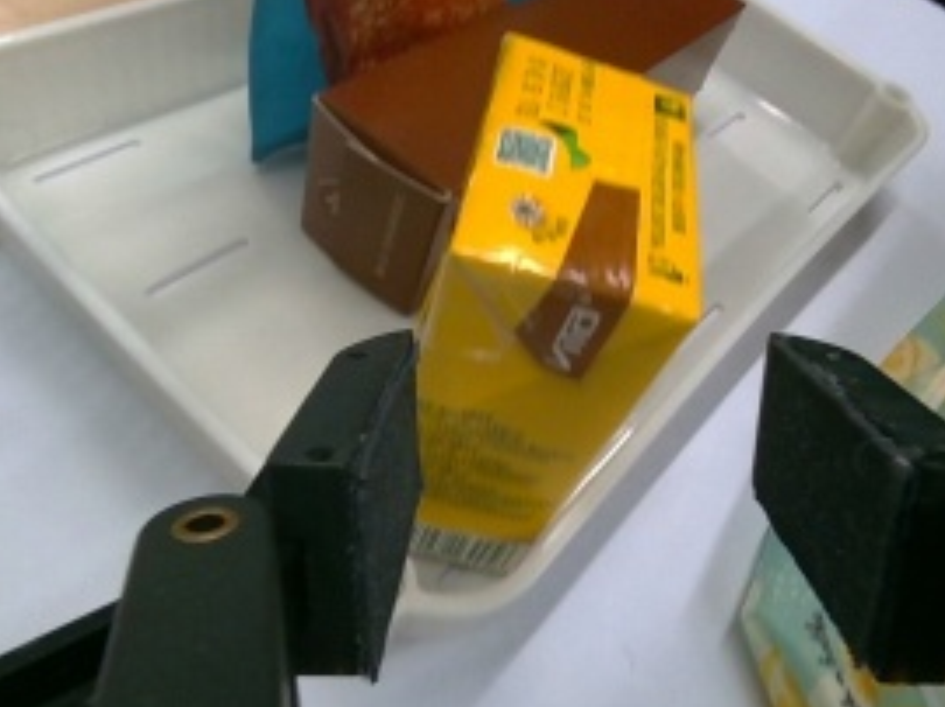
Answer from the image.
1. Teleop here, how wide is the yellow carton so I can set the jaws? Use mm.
39 millimetres
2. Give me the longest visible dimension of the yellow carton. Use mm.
It measures roughly 118 millimetres.
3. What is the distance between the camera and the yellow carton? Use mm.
The depth is 113 millimetres.
